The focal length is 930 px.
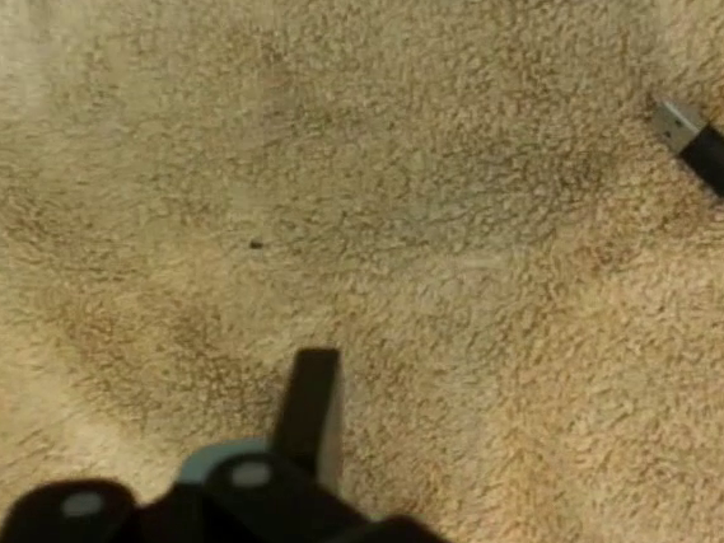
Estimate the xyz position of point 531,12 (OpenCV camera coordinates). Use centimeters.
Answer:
(4.8, -7.4, 26.4)

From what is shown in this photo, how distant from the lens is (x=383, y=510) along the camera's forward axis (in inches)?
10.66

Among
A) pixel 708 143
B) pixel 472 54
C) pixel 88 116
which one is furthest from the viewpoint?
pixel 88 116

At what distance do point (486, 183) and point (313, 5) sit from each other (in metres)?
0.07

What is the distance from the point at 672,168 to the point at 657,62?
0.100 feet

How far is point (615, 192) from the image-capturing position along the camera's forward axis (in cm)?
25.8

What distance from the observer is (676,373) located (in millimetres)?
257

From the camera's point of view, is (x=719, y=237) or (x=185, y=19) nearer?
(x=719, y=237)

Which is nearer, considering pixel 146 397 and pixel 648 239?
pixel 648 239

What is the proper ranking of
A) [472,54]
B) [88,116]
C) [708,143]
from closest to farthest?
[708,143] < [472,54] < [88,116]

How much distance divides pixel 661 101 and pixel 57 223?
18.2 cm

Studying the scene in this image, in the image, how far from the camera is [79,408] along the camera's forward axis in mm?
284

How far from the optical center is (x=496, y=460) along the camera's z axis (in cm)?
26.4

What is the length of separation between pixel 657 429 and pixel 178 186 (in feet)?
0.51

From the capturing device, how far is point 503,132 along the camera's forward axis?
0.872 ft

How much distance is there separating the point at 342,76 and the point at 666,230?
0.10m

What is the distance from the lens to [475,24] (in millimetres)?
267

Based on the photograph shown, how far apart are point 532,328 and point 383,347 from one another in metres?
0.04

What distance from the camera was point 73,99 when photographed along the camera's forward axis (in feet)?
0.95

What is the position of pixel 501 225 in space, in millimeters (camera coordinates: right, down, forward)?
(40, -13, 261)

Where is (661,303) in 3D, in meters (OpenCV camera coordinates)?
(0.084, 0.009, 0.258)

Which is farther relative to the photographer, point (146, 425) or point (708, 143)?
point (146, 425)

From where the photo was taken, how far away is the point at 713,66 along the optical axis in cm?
25.6
